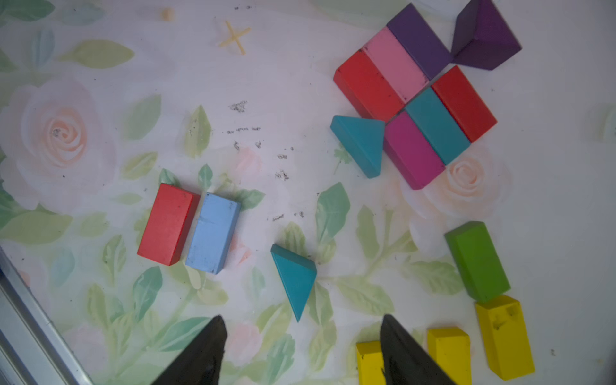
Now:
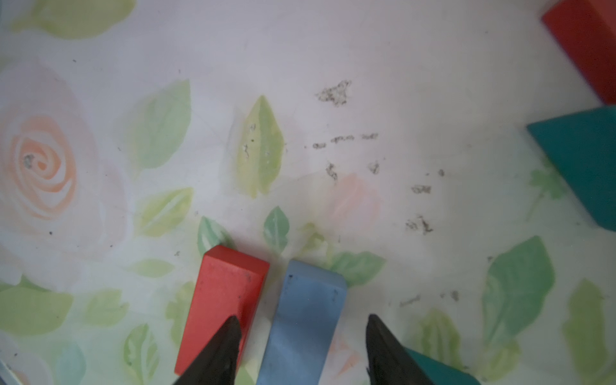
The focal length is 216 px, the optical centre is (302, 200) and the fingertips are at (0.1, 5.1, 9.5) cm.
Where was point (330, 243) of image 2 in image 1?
[235, 184]
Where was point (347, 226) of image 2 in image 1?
[244, 175]
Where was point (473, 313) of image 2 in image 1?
[311, 224]
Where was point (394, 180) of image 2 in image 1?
[269, 151]
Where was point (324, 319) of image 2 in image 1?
[225, 219]
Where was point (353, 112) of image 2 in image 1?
[248, 116]
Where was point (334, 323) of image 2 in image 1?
[231, 223]
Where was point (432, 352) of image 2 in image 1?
[290, 247]
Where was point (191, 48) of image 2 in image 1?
[164, 78]
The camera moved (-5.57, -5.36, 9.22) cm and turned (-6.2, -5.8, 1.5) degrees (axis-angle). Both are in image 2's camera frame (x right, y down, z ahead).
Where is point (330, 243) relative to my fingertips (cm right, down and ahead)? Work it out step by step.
In image 1: (235, 184)
Lens distortion: small
Without the rotation = (235, 184) rotated by (6.2, 5.8, -1.5) degrees = (257, 162)
Shift in y = 162 − 243 = -81 px
Pixels from centre = 162 − 200 = -38 px
Depth = (focal length × move down − pixels from centre × move ahead) / shift = (216 × (-5.36) − (-38) × 9.22) / (-81) = (-1157.76 − (-350.36)) / (-81) = -807.4 / (-81) = 10.0 cm
Right of the camera = (x − centre x) × depth / focal length = (330 − 302) × 10.0 / 216 = 1.3 cm
Down from the camera = (y − centre y) × depth / focal length = (243 − 200) × 10.0 / 216 = 2.0 cm
From the fingertips = (right, down, depth) − fingertips = (1.3, 2.0, 10.0) − (0.1, 5.1, 9.5) = (1.2, -3.1, 0.5) cm
Would closing now pinch that exact spot? no
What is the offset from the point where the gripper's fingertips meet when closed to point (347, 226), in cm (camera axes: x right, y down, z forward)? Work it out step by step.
In image 1: (244, 175)
Lens distortion: small
Without the rotation = (244, 175) rotated by (6.2, 5.8, -1.5) degrees = (265, 153)
Shift in x = 265 − 347 = -82 px
Pixels from centre = 265 − 302 = -37 px
Depth = (focal length × move right − pixels from centre × move ahead) / shift = (216 × (-5.57) − (-37) × 9.22) / (-82) = (-1203.12 − (-341.14)) / (-82) = -861.98 / (-82) = 10.5 cm
Right of the camera = (x − centre x) × depth / focal length = (347 − 302) × 10.5 / 216 = 2.2 cm
Down from the camera = (y − centre y) × depth / focal length = (226 − 200) × 10.5 / 216 = 1.3 cm
From the fingertips = (right, down, depth) − fingertips = (2.2, 1.3, 10.5) − (0.1, 5.1, 9.5) = (2.1, -3.8, 1.0) cm
Would closing now pinch that exact spot? no
